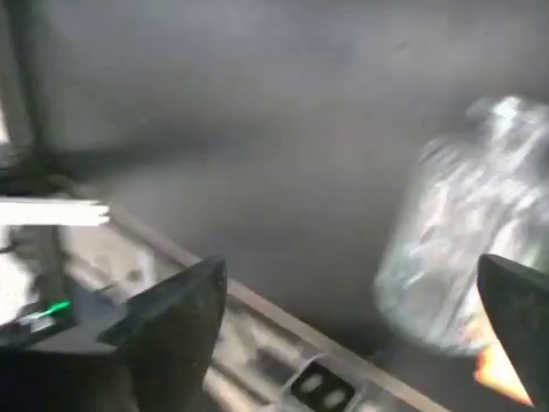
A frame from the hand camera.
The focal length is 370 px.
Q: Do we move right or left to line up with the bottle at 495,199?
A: The answer is right.
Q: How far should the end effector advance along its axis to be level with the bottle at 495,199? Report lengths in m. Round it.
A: It's 0.07 meters.
